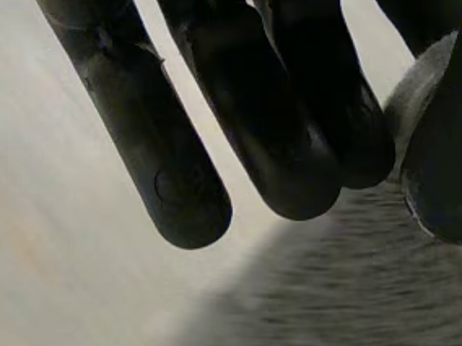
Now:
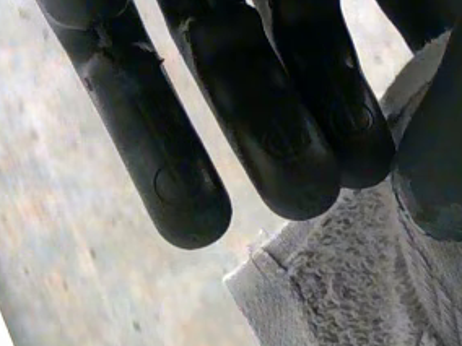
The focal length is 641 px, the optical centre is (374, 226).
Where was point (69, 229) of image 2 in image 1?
out of view
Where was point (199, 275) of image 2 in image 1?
out of view
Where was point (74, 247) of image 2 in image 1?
out of view
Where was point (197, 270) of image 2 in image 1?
out of view
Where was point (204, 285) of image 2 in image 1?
out of view
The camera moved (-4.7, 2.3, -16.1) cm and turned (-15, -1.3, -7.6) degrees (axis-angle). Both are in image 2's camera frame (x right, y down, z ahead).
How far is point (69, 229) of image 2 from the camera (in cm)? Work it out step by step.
In image 1: out of view, so can't triangulate
Estimated depth ≈ 69.0 cm
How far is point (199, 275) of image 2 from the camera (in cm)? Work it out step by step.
In image 1: out of view, so can't triangulate
Estimated depth ≈ 69.0 cm
